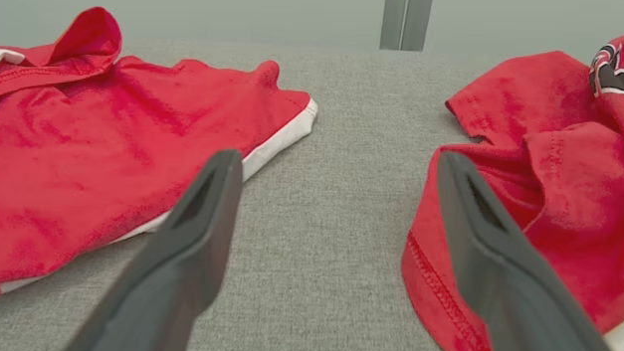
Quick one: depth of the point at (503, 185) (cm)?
24 cm.
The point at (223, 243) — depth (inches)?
4 in.
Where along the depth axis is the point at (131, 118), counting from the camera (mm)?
322 mm.
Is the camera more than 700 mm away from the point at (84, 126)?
No.
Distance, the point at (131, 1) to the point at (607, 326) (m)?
0.74 m.
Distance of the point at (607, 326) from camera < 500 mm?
Yes.
